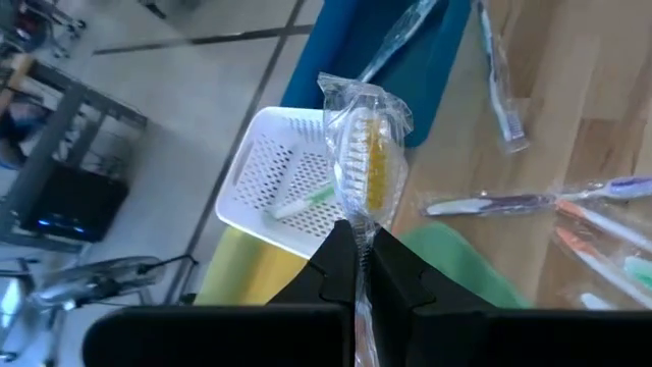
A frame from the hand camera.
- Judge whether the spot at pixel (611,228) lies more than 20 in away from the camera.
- No
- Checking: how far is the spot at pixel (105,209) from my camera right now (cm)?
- 247 cm
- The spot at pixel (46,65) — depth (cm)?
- 245 cm
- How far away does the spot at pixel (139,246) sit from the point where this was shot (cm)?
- 216 cm
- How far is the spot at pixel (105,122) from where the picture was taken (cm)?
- 272 cm
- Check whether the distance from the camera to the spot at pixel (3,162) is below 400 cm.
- Yes
